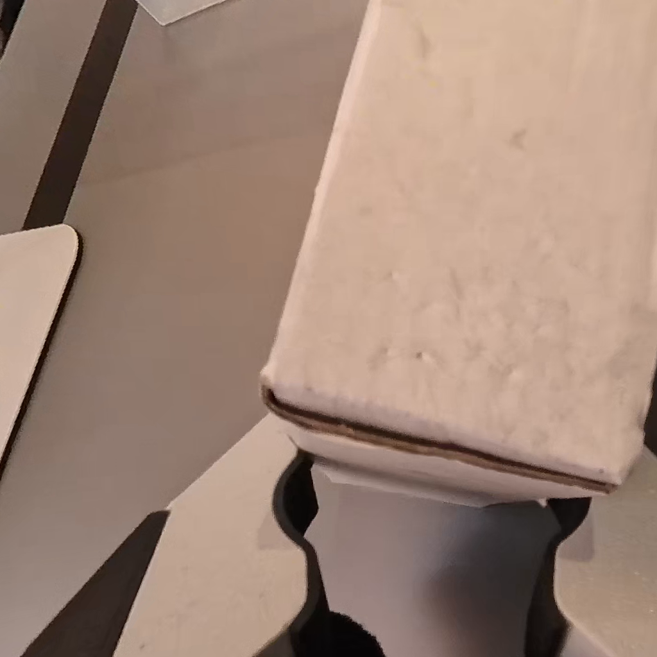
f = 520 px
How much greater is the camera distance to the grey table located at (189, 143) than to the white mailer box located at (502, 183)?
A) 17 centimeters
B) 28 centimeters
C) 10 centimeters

B)

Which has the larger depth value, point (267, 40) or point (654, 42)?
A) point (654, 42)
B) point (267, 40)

B)

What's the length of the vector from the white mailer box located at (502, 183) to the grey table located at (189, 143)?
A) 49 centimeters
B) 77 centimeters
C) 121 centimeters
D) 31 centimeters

D)

